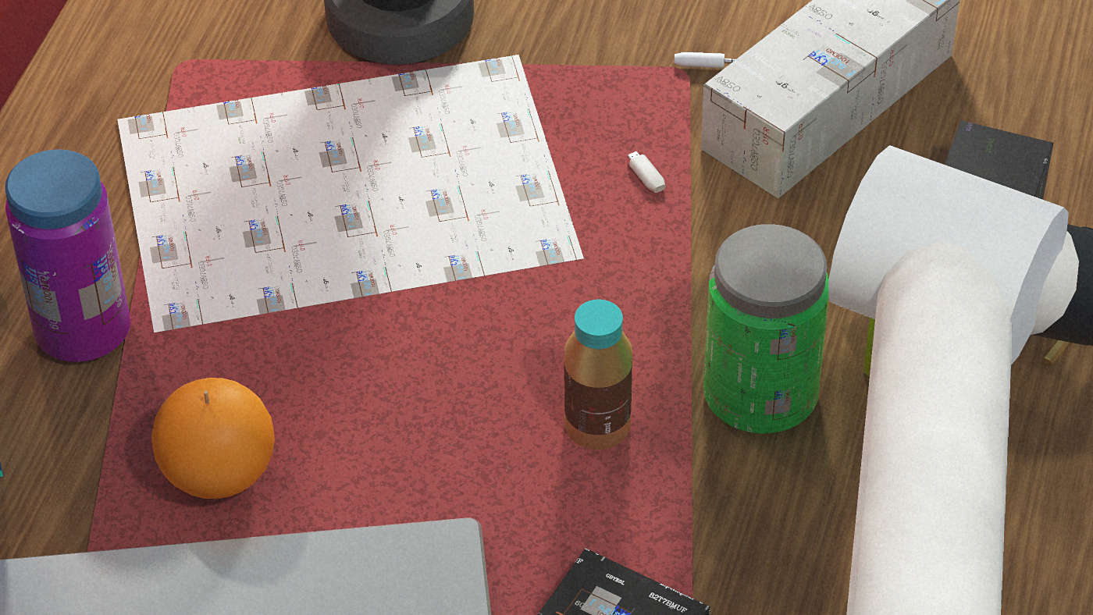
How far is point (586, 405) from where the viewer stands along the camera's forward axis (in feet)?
5.63

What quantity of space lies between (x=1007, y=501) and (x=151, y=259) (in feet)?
1.98

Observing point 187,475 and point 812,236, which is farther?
point 812,236

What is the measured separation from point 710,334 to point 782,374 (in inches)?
2.08

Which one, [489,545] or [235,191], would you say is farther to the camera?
[235,191]

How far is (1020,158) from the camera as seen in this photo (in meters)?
1.82

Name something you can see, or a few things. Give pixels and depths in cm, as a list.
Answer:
- plug (701, 59): 197.8 cm
- jar (766, 328): 167.5 cm

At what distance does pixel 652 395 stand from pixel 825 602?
0.20 m

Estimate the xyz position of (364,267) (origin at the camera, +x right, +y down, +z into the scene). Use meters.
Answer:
(-0.125, -0.028, 1.856)

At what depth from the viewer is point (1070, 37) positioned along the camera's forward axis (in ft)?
6.58

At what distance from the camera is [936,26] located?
1.95 meters

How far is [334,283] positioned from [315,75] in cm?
20.8

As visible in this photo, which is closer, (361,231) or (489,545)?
(489,545)

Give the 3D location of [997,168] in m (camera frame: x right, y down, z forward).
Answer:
(0.303, -0.093, 1.817)

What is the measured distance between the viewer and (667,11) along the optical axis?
203.0cm

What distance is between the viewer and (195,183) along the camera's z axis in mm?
1910

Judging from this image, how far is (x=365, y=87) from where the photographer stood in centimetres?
197.4

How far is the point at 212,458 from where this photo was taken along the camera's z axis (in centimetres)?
167.5
